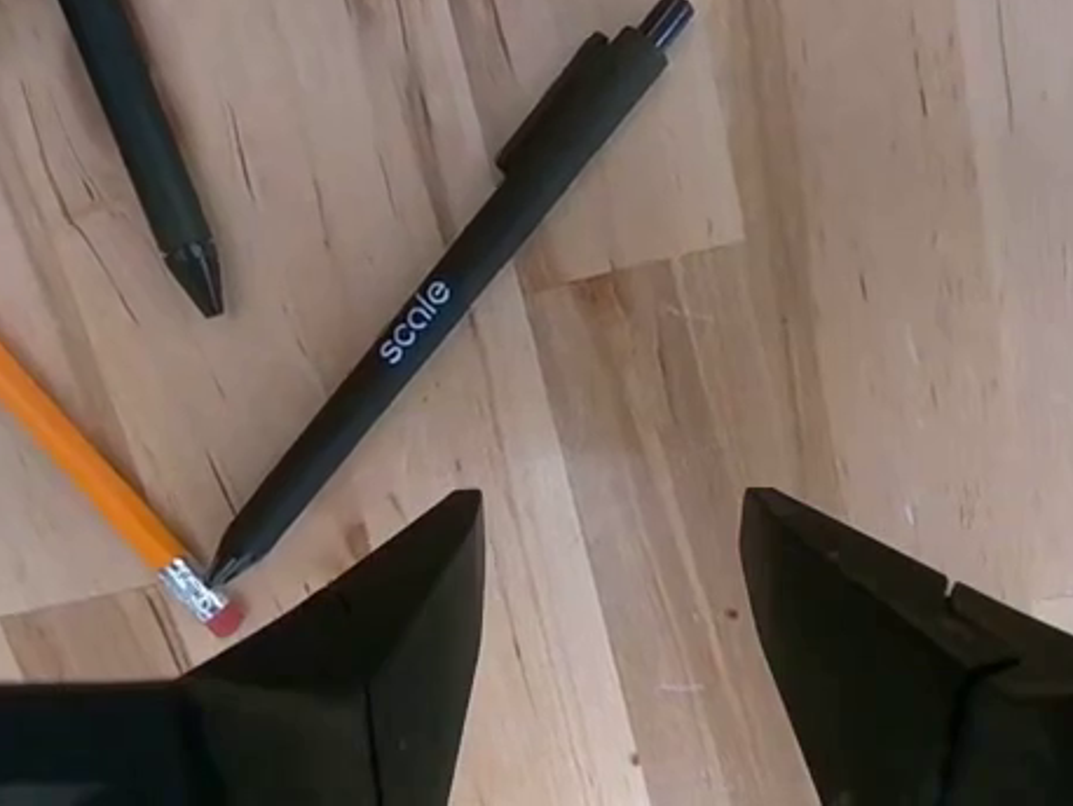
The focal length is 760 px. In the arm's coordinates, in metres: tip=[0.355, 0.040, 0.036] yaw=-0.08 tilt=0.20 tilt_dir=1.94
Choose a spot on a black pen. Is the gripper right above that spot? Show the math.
Black pen: pixel (446, 291)
Where the gripper would land: (625, 441)
Error right in the picture ≈ -0.034 m
Error up in the picture ≈ 0.030 m
Picture right, in the arm's axes = (cos(yaw), sin(yaw)) = (cos(-0.08), sin(-0.08)) = (0.997, -0.080)
Picture up, in the arm's axes = (-sin(yaw), cos(yaw)) = (0.080, 0.997)
Move = error right * picture right + error up * picture up = -0.034 * (0.997, -0.080) + 0.030 * (0.080, 0.997) = (-0.031, 0.033) m
Goal = tip + move = (0.355, 0.040) + (-0.031, 0.033) = (0.324, 0.073) m
Distance to move = sqrt((-0.031)^2 + 0.033^2) = 0.045 m
Lined up (within 0.02 m)? 0.045 >= 0.02, so no
